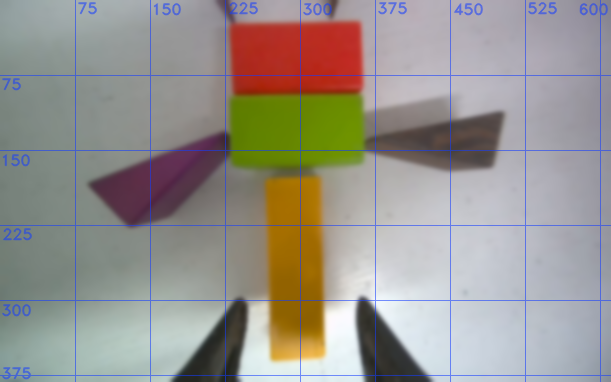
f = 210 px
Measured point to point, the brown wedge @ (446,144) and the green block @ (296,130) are 0.071 metres apart.
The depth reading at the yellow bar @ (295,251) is 0.106 metres.
